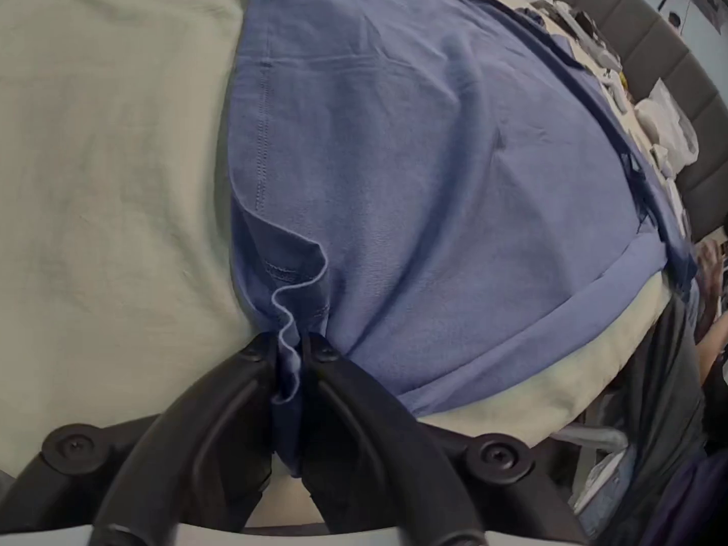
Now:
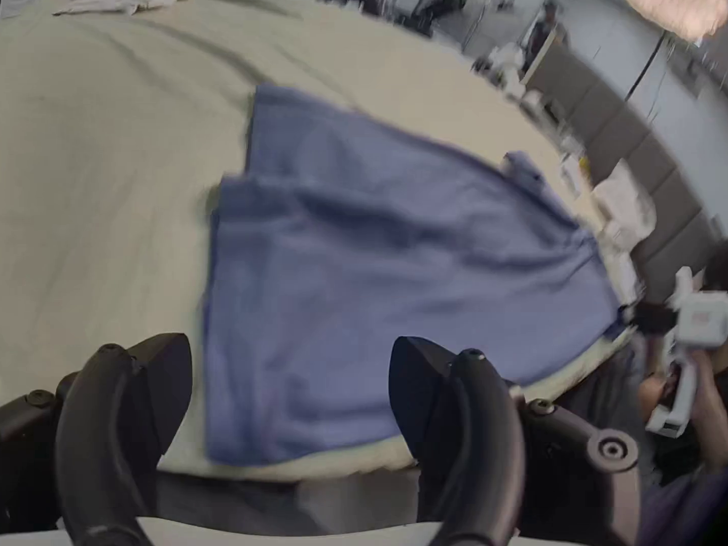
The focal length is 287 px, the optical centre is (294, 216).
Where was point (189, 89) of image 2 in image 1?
[161, 13]
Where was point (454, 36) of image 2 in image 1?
out of view
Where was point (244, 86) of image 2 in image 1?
out of view
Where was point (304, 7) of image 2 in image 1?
out of view
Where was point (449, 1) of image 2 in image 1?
out of view
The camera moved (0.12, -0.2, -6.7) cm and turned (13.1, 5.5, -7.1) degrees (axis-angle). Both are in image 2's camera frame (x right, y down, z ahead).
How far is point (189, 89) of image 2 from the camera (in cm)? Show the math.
In image 1: (161, 13)
Lens distortion: too large to triangulate
Estimated depth ~ 27.2 cm
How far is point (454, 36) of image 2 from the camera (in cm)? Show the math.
In image 1: out of view, so can't triangulate
Estimated depth ~ 302.9 cm
